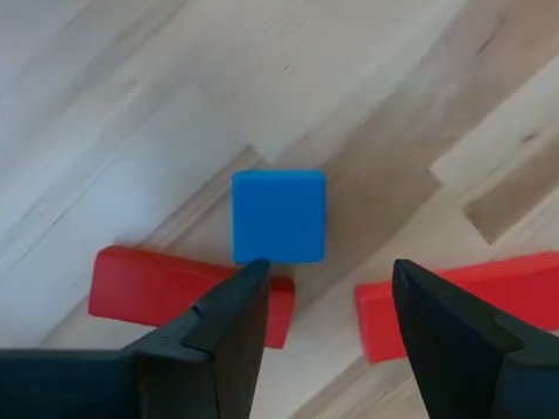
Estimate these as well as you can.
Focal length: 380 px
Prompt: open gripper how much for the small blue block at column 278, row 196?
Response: Around 0.031 metres, I'd say.

